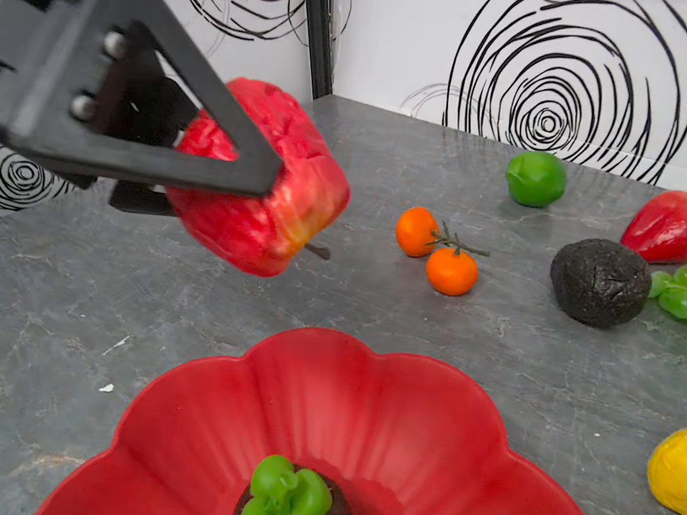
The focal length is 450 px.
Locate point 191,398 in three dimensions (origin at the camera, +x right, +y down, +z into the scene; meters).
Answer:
(-0.095, 0.083, 0.264)

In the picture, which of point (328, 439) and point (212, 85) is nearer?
point (212, 85)

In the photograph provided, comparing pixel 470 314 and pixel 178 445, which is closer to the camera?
pixel 178 445

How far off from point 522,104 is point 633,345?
41.3 centimetres

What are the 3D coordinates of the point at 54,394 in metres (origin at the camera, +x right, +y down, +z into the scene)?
(-0.222, 0.099, 0.318)

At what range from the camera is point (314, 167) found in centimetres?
17.4

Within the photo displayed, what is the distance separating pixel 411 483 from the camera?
0.837ft

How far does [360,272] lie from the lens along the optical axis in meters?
0.427

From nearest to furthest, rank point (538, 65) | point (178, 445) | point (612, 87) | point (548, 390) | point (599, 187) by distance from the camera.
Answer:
1. point (178, 445)
2. point (548, 390)
3. point (599, 187)
4. point (612, 87)
5. point (538, 65)

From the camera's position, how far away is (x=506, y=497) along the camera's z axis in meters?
0.219

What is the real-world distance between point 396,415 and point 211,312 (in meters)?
0.197

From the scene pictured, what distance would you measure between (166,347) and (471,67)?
23.09 inches

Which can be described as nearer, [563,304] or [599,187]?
[563,304]

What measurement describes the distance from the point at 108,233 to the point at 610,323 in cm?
49.7

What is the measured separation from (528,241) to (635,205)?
13.6cm

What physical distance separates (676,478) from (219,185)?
25.8 cm

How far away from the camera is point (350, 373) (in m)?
0.283

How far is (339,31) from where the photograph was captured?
86.7 cm

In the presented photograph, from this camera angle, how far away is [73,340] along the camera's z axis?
364mm

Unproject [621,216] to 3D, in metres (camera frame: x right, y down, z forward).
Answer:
(0.283, -0.038, 0.489)

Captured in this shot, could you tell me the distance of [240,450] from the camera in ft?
0.880

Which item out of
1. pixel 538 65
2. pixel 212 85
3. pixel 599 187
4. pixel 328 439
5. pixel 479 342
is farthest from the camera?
pixel 538 65

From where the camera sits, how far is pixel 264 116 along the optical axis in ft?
0.557
